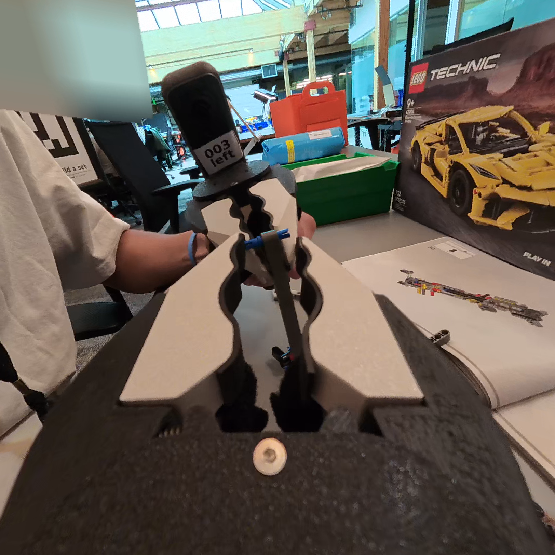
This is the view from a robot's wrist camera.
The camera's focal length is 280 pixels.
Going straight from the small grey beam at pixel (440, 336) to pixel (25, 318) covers 40.7 centimeters.
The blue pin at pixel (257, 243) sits 14.1 centimeters from the camera.
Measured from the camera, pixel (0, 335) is 26.2 centimeters away.
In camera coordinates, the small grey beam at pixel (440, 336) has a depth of 24.5 centimeters.
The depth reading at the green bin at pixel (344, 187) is 54.4 centimeters.
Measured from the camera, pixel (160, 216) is 134.2 centimeters away.
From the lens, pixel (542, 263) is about 33.1 centimeters away.
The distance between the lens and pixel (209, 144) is 23.6 centimeters.
